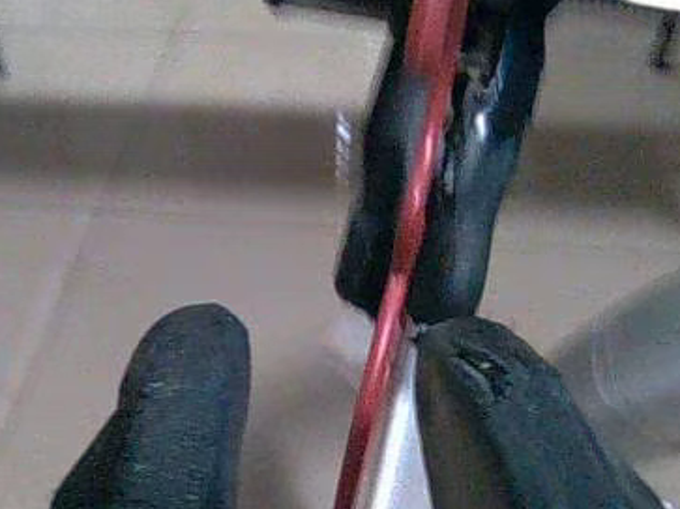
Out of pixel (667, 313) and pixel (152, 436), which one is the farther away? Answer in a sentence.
Checking pixel (667, 313) against pixel (152, 436), the farther from the camera turns out to be pixel (667, 313).
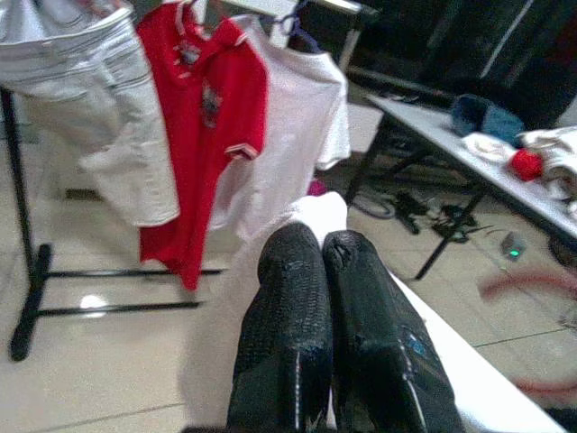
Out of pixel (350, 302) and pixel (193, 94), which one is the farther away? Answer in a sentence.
Checking pixel (350, 302) against pixel (193, 94), the farther from the camera turns out to be pixel (193, 94).
